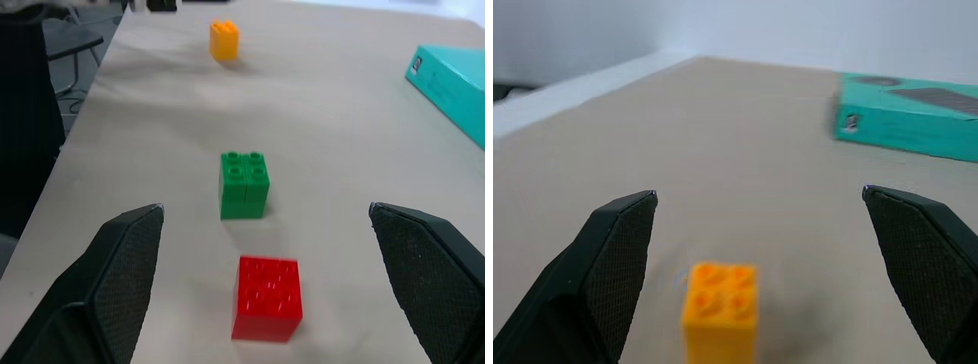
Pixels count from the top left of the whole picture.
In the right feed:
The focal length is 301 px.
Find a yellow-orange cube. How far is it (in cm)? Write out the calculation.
Pixel: (720, 311)
Edge pixels: (683, 313), (757, 313)
Span in pixels = 757 − 683 = 74 px
Actual span ≈ 2.8 cm
Distance = focal length × actual span / span in pixels = 301 × 2.8 / 74 = 11.4 cm
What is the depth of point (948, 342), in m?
0.063
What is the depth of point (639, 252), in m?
0.085
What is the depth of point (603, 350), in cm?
6.3
